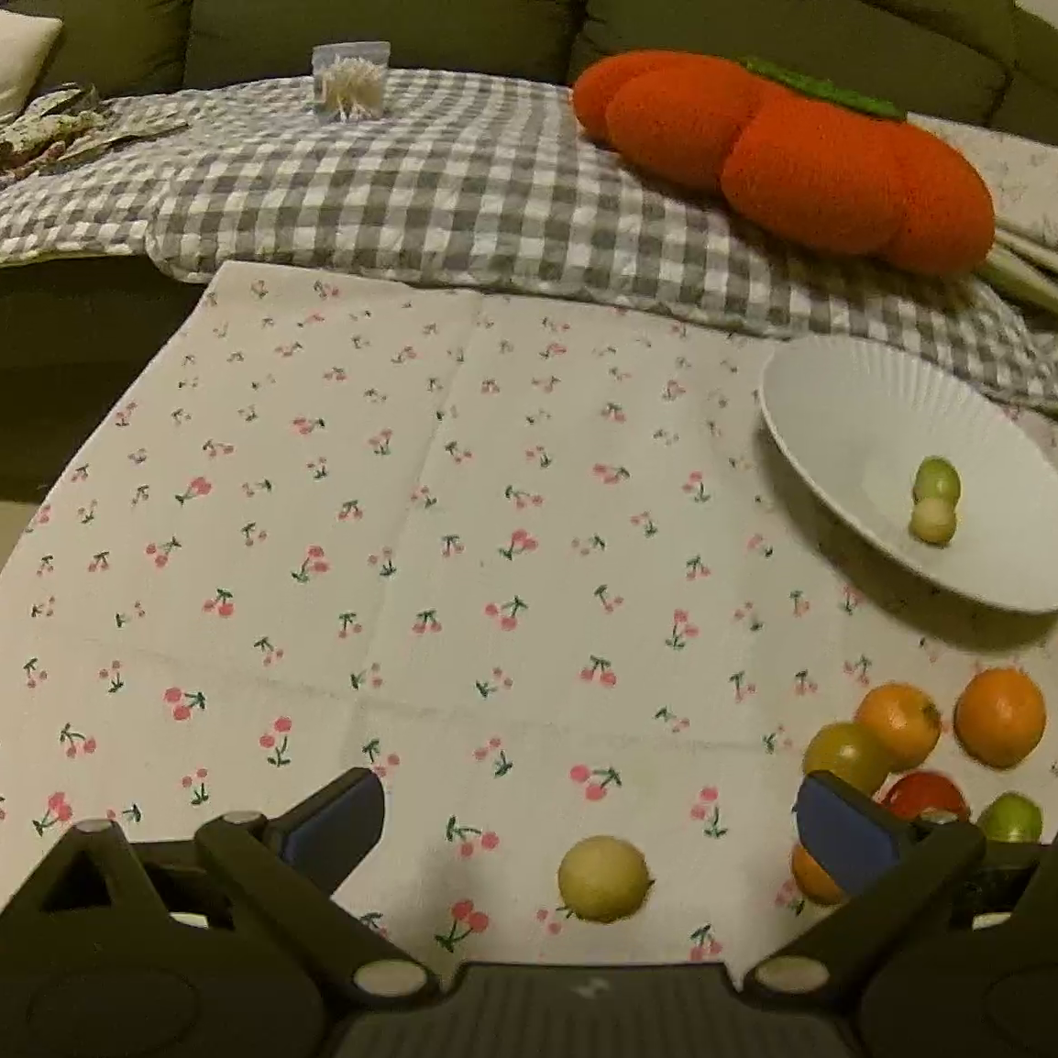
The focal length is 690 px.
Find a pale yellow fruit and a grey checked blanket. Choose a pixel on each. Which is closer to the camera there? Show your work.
Pale yellow fruit: pixel (601, 875), depth ≈ 19.8 cm
Grey checked blanket: pixel (479, 183), depth ≈ 39.9 cm
Comparison: 19.8 < 39.9
Answer: pale yellow fruit
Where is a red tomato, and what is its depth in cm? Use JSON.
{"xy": [918, 792], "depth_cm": 22.4}
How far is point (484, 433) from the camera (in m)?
0.334
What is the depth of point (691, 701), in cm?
26.2
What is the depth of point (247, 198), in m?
0.371
